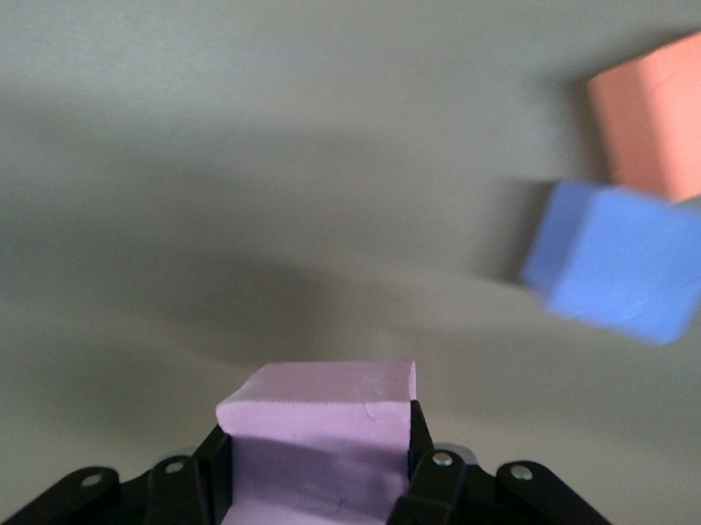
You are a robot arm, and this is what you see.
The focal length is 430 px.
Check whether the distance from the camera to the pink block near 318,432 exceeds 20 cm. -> No.
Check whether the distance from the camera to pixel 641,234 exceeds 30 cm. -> No.
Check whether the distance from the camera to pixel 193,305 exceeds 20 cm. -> Yes.
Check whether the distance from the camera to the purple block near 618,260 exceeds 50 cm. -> No.
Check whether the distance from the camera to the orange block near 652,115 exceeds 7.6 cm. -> Yes.
